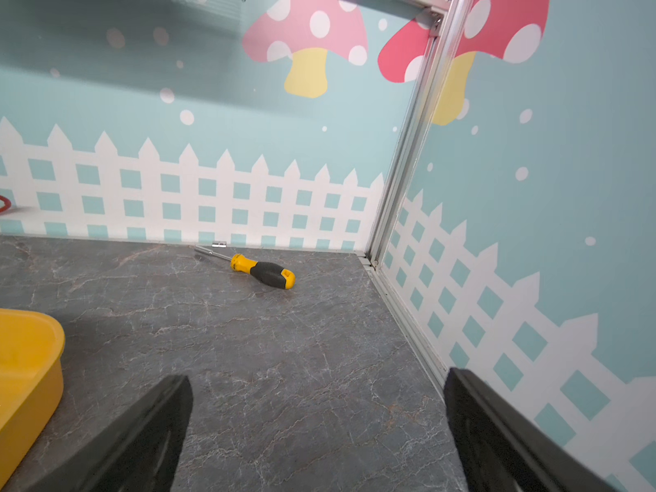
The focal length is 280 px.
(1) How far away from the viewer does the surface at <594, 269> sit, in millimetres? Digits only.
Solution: 278
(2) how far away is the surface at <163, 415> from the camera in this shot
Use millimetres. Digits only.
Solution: 80
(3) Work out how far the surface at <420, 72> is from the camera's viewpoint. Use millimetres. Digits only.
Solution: 496
